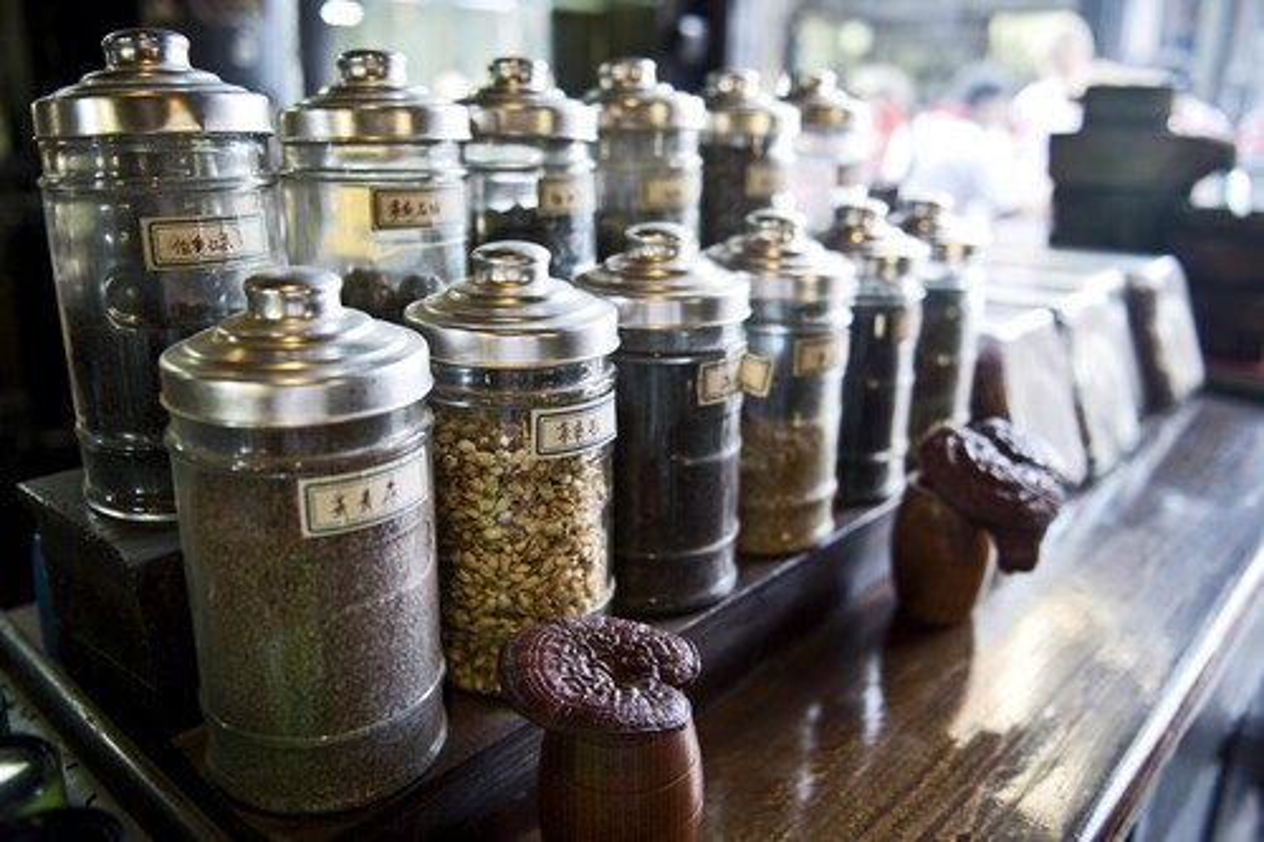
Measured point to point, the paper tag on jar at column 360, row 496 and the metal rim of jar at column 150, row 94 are 233 millimetres apart.
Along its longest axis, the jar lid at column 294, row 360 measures 120 millimetres.
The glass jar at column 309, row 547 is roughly 116 millimetres across.
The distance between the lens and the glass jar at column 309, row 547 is 705 millimetres.
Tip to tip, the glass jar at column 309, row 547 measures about 253 millimetres.
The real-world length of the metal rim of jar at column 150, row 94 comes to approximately 116 millimetres.
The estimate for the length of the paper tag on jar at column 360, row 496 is 61 millimetres.
